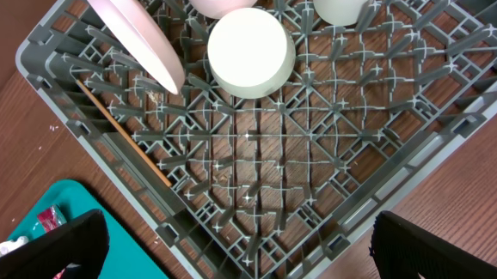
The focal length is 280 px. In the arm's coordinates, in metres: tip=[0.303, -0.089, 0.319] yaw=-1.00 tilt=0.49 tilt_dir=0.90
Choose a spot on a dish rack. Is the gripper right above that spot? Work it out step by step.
Dish rack: pixel (286, 164)
Going straight down, the gripper lands at: (277, 154)
Offset right in the picture ≈ 0.014 m
Offset up in the picture ≈ -0.015 m
Picture right, in the arm's axes = (cos(yaw), sin(yaw)) = (cos(-1.00), sin(-1.00)) = (0.540, -0.841)
Picture up, in the arm's axes = (-sin(yaw), cos(yaw)) = (0.841, 0.540)
Move = offset right × picture right + offset up × picture up = 0.014 × (0.540, -0.841) + (-0.015) × (0.841, 0.540) = (-0.005, -0.020) m
Goal = tip + move = (0.303, -0.089) + (-0.005, -0.020) = (0.298, -0.109) m
Distance to move = √((-0.005)² + (-0.020)²) = 0.021 m
Lined up (within 0.02 m)? 0.021 ≥ 0.02, so no
